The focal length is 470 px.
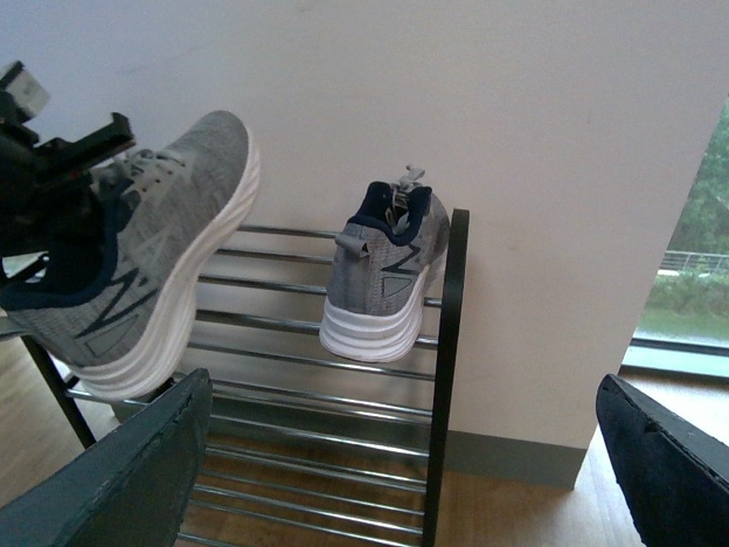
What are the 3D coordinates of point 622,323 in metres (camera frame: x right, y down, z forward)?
(0.340, 0.066, 0.606)

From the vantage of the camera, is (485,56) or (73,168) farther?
(485,56)

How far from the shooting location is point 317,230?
1.966 feet

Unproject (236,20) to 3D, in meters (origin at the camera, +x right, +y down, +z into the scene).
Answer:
(-0.138, -0.273, 0.503)

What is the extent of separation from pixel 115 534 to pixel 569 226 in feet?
1.871

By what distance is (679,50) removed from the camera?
0.448m

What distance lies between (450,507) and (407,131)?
64.8cm

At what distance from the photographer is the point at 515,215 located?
0.557 meters

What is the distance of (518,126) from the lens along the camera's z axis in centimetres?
50.8

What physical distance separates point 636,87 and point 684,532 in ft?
1.679

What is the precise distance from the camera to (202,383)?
9.4cm

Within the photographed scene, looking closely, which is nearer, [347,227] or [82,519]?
[82,519]

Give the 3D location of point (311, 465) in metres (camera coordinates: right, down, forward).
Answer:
(-0.103, 0.373, 0.895)

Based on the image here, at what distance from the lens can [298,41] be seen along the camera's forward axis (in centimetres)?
50.3

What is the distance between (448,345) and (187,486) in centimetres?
31.1

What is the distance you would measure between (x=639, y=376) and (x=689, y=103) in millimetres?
815

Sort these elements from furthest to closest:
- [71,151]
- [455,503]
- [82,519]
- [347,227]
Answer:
[455,503] > [347,227] > [71,151] > [82,519]

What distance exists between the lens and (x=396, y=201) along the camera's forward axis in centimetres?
44.3

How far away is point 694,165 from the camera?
19.64 inches

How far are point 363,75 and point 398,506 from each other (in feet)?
2.345

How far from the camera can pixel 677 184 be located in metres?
0.511

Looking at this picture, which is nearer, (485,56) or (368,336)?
(368,336)

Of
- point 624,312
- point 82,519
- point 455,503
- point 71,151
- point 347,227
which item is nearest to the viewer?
point 82,519
